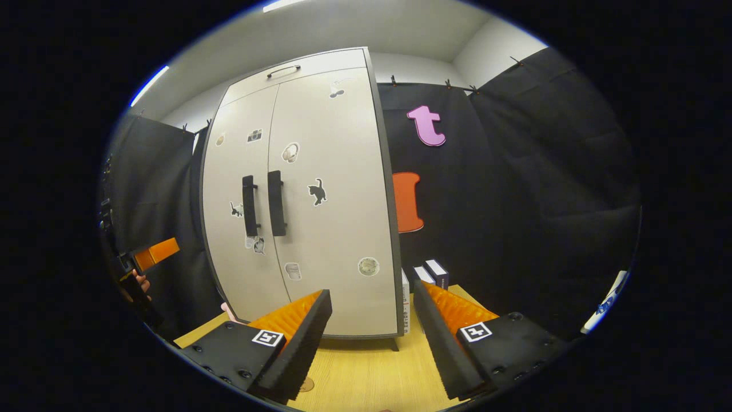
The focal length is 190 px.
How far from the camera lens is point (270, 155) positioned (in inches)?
13.32

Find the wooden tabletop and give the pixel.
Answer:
[355, 372]

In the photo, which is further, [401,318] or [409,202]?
[409,202]

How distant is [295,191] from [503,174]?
39.45 inches

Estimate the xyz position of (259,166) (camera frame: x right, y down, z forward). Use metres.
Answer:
(-0.235, -0.110, 0.342)

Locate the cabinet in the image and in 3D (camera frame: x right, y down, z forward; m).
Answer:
(319, 228), at (-0.091, 0.040, 0.343)

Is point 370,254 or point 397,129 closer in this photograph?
point 370,254

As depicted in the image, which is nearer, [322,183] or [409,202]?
[322,183]

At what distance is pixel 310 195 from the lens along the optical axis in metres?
0.341

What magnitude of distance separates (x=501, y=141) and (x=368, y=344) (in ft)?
4.131

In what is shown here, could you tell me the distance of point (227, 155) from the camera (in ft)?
1.135

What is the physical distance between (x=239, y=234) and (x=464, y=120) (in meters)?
1.224

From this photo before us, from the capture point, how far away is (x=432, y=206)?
2.860 ft

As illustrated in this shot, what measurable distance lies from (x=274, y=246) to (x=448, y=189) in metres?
0.829

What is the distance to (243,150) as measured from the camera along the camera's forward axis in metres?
0.343

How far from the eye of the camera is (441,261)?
2.838ft

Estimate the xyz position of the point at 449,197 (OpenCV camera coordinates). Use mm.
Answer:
(419, -77, 864)

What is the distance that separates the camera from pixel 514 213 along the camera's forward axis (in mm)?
726

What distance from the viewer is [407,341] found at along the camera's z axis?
0.467 metres
